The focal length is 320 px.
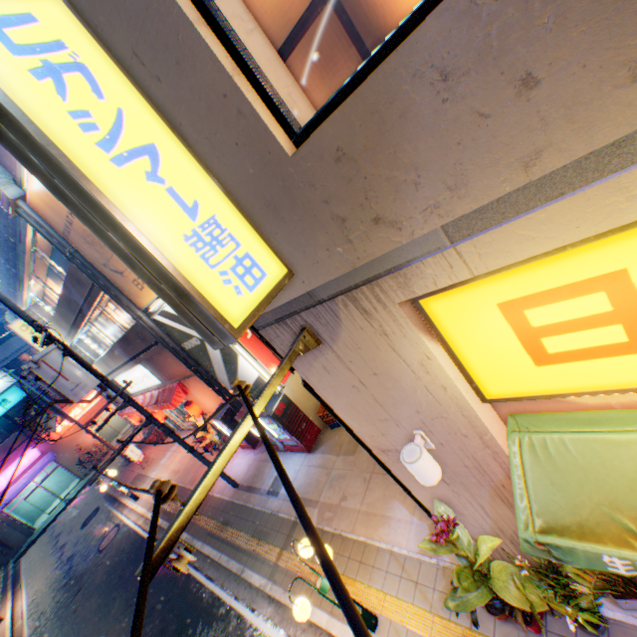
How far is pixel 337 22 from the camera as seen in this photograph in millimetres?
2100

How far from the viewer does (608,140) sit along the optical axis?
1465mm

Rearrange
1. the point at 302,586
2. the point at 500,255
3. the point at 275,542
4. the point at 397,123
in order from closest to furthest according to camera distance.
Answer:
the point at 397,123 → the point at 500,255 → the point at 302,586 → the point at 275,542

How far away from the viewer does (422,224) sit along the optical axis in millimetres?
2098

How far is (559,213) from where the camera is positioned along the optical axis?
1.73 m

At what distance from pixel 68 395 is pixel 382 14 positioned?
1090 centimetres

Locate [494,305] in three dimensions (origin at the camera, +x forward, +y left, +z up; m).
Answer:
(2.39, -1.32, 0.10)

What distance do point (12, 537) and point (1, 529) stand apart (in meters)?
1.08

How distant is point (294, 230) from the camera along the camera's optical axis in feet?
8.50

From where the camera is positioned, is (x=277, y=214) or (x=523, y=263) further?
(x=277, y=214)

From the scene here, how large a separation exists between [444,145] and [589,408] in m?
2.67

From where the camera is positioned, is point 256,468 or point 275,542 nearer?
point 275,542

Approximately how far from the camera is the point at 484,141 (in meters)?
1.67

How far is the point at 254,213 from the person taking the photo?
2.66 metres

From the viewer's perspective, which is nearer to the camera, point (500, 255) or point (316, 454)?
point (500, 255)

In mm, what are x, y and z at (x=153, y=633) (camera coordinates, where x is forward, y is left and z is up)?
(9430, 4877, -9327)

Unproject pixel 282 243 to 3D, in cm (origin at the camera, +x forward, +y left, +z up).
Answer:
(274, 31, 65)

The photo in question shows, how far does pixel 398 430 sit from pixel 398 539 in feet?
14.3

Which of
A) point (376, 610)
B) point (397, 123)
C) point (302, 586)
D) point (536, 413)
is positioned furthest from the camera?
point (302, 586)

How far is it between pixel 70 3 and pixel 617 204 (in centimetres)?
359

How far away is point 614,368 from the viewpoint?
90.8 inches

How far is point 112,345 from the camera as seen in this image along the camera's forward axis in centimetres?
1592

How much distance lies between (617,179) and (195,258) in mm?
2464
